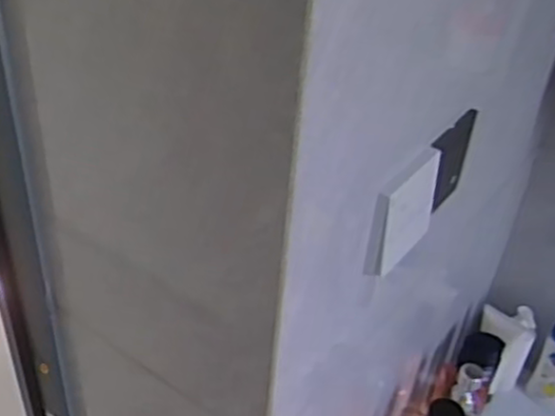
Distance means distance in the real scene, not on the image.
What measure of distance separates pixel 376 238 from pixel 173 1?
263 millimetres

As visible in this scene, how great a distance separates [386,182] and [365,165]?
51 millimetres

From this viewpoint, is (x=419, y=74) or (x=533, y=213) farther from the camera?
(x=533, y=213)

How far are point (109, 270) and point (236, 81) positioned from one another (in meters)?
0.278

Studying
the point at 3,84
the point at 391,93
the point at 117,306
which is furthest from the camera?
the point at 117,306

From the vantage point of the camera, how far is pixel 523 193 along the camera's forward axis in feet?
3.740

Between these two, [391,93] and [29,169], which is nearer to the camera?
[391,93]

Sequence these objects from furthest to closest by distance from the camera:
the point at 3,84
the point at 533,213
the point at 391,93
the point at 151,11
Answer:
1. the point at 533,213
2. the point at 3,84
3. the point at 391,93
4. the point at 151,11

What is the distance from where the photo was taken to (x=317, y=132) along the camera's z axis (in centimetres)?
44.4

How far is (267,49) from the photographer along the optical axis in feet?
1.336

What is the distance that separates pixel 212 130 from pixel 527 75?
1.633 feet

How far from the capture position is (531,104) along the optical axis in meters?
0.890

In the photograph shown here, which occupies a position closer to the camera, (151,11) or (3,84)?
(151,11)

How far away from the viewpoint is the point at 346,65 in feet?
1.427

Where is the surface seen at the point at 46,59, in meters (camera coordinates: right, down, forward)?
(-0.172, -0.110, 0.538)

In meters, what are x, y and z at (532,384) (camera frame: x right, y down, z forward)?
(0.431, 0.300, 1.255)

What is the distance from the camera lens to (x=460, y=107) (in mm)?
671

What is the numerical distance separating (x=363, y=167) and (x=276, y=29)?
0.543ft

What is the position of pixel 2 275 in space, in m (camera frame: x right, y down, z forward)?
(-0.286, 0.070, 0.737)

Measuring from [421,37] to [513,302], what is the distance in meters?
0.798

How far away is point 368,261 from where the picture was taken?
0.622 metres

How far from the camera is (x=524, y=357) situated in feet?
4.096

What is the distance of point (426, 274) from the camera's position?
2.794 feet
